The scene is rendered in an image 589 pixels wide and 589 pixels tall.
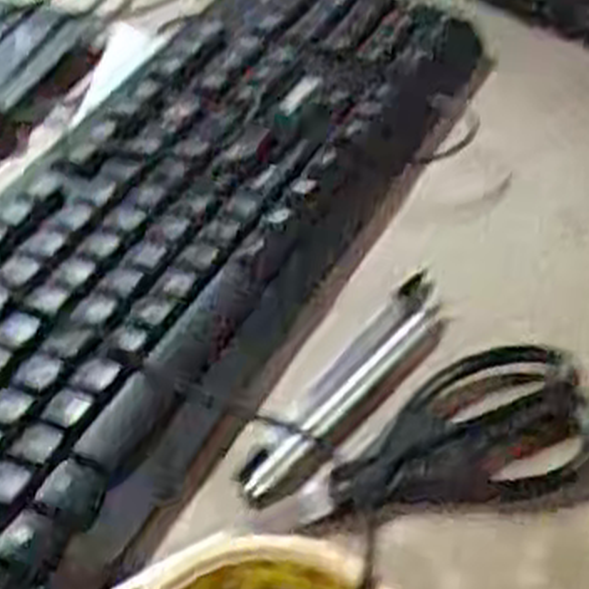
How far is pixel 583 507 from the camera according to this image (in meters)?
0.410

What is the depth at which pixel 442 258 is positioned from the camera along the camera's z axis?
51.2 cm

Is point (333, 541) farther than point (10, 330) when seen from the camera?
No

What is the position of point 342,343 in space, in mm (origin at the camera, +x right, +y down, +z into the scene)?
(19, 20, 469)

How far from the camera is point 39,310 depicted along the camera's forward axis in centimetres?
44.7

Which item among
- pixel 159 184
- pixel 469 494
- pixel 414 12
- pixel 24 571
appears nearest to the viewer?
pixel 24 571

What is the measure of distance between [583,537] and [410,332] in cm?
11.6

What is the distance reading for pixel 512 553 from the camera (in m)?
0.393

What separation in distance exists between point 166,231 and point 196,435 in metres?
0.103

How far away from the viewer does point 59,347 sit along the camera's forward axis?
434mm

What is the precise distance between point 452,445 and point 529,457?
0.094 feet

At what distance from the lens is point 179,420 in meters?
0.421

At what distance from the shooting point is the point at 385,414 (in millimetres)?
438

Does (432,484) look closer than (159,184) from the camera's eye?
Yes

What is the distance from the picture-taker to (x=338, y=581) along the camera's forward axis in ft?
1.197

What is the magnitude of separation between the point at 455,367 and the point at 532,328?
0.148 ft

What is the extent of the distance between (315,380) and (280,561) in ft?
0.321

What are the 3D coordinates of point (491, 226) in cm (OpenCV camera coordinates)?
(9.1, -3.1, 54.1)

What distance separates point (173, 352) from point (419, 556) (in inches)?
4.74

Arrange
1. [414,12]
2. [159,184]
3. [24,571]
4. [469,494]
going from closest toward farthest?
[24,571] < [469,494] < [159,184] < [414,12]

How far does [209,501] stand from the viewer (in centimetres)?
40.6

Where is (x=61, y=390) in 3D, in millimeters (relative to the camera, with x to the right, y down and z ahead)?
(-84, 35, 418)

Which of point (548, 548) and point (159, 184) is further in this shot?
point (159, 184)
